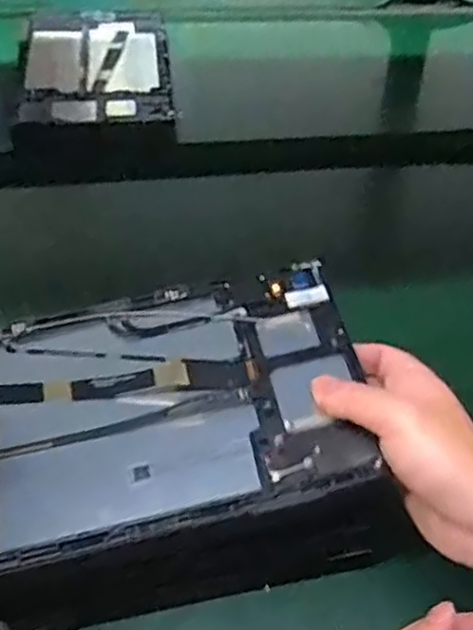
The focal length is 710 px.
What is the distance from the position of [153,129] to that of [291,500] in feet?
1.688

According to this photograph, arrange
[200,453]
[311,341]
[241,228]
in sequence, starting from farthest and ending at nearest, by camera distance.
[241,228] → [311,341] → [200,453]

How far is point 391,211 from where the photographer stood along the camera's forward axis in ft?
2.541

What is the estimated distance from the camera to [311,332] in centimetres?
39.1

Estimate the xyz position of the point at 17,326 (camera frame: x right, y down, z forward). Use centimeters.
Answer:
(-12.4, 0.9, 42.1)

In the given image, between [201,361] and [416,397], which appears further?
[201,361]

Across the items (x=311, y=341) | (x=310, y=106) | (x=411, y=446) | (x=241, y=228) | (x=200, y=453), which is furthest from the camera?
(x=310, y=106)

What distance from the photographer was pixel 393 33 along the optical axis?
1.098 meters

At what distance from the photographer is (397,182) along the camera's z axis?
0.763 meters

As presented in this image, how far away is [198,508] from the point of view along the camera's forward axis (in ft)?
1.063

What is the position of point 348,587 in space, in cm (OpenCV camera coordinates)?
(6.4, 15.6, 38.5)

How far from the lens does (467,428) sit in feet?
1.018

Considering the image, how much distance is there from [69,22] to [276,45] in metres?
0.398

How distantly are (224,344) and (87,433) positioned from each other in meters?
0.086

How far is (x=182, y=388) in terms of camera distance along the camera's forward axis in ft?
1.209

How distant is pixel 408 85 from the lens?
1.109 m

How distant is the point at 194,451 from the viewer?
0.346 metres

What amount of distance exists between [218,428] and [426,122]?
2.921 feet

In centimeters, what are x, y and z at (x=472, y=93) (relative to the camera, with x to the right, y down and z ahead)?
(34.6, -32.0, 103.6)

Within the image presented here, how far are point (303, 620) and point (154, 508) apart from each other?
124mm

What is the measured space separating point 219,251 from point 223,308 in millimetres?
398

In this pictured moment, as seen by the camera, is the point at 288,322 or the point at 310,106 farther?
the point at 310,106

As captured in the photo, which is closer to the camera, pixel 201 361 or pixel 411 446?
pixel 411 446
